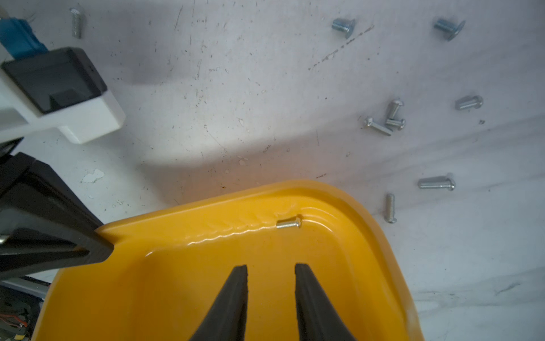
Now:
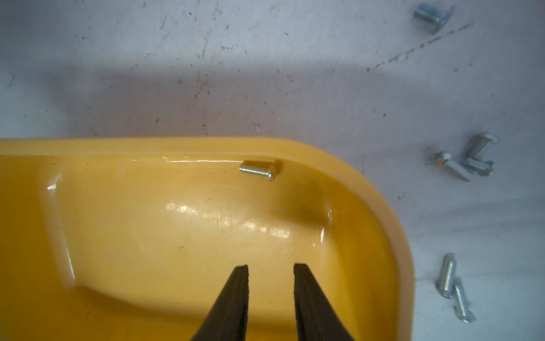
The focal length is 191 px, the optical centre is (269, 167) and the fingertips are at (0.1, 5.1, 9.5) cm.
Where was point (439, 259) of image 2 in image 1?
[383, 197]
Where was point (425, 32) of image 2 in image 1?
[342, 38]
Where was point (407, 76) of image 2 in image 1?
[336, 68]
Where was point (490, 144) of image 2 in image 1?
[399, 107]
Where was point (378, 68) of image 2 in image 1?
[315, 66]
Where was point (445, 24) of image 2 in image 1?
[353, 30]
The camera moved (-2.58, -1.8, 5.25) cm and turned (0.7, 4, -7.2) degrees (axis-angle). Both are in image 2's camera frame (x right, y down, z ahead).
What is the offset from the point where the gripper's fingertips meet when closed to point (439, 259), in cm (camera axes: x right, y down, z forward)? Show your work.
In image 1: (383, 197)
Lens distortion: small
Corrected for the turn = (383, 197) rotated by (-0.7, -4, 7.2) degrees = (361, 211)
Disparity in x = 361 - 439 = -78 px
Pixels from centre = 361 - 269 = 92 px
Depth = (focal length * move right - pixels from centre * move ahead) / disparity = (191 * (-2.58) - 92 * 5.25) / (-78) = (-492.78 - 483) / (-78) = -975.78 / (-78) = 12.5 cm
Right of the camera ≈ 11.1 cm
Down from the camera ≈ 5.6 cm
Offset = (right, down, depth) - fingertips = (11.1, 5.6, 12.5) - (0.1, 5.1, 9.5) = (11.0, 0.5, 3.0) cm
Between the fingers? no
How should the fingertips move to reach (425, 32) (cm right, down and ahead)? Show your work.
In image 1: (342, 38)
Lens distortion: small
Corrected for the turn = (342, 38) rotated by (-0.7, -4, 7.2) degrees = (341, 54)
Disparity in x = 341 - 425 = -84 px
Pixels from centre = 341 - 269 = 72 px
Depth = (focal length * move right - pixels from centre * move ahead) / disparity = (191 * (-2.58) - 72 * 5.25) / (-84) = (-492.78 - 378) / (-84) = -870.78 / (-84) = 10.4 cm
Right of the camera ≈ 8.5 cm
Down from the camera ≈ -6.9 cm
Offset = (right, down, depth) - fingertips = (8.5, -6.9, 10.4) - (0.1, 5.1, 9.5) = (8.4, -12.0, 0.9) cm
Between the fingers? no
